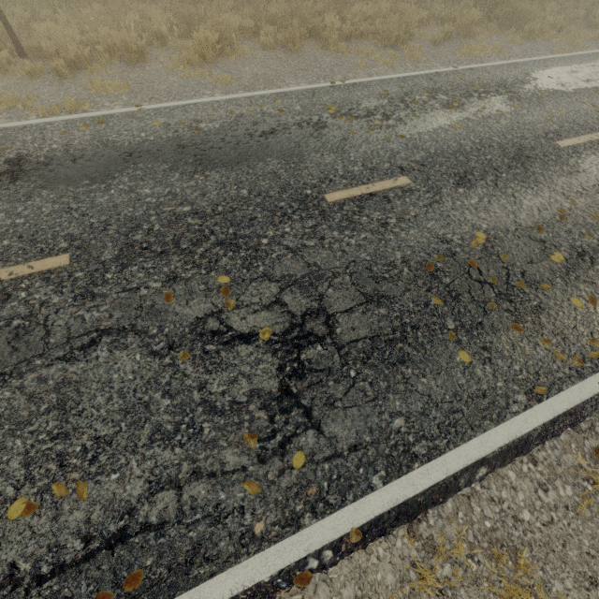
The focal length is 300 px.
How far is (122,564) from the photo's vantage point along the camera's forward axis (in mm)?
2307

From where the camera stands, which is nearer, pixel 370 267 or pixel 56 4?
pixel 370 267

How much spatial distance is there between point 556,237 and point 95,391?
6.27 metres

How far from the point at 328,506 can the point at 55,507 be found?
2241 mm

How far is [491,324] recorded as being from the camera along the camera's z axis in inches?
143

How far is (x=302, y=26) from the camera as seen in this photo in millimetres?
7695

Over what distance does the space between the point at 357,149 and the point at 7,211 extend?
5.29 meters

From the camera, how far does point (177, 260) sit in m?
3.74

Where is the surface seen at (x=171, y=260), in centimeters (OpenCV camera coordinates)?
(-159, -48, 374)

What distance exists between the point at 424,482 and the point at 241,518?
1658mm

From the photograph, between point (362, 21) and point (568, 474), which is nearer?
point (568, 474)

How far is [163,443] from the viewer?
2725mm

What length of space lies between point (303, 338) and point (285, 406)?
753mm

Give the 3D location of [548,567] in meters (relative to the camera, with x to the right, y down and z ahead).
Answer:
(2.18, 2.34, 2.61)

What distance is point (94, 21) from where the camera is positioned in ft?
24.1

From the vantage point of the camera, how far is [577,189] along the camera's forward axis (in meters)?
5.08

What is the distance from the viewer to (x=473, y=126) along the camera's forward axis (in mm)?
5957

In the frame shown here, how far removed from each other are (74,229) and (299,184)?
315cm

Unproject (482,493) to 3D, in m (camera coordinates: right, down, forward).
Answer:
(1.73, 1.84, 2.84)

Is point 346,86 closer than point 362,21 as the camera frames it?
Yes

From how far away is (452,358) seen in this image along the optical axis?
336 centimetres

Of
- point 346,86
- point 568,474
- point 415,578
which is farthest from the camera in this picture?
point 346,86

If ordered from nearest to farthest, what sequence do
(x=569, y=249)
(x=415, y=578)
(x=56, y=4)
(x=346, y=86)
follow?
(x=415, y=578) → (x=569, y=249) → (x=346, y=86) → (x=56, y=4)
